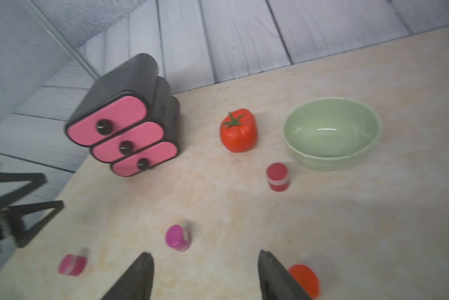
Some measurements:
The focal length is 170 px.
Input: Is the tomato at (237, 126) located on the left relative to the gripper in this image?
Options: No | Yes
Output: No
Input: What's the distance between the gripper's fingertips and the green bowl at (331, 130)?
Options: 0.198 meters | 0.285 meters | 0.138 meters | 0.096 meters
Output: 0.285 meters
Input: How far must I push the gripper forward so the fingertips line up with the magenta can at (178, 238)?
Options: 0.119 meters | 0.175 meters
Output: 0.119 meters
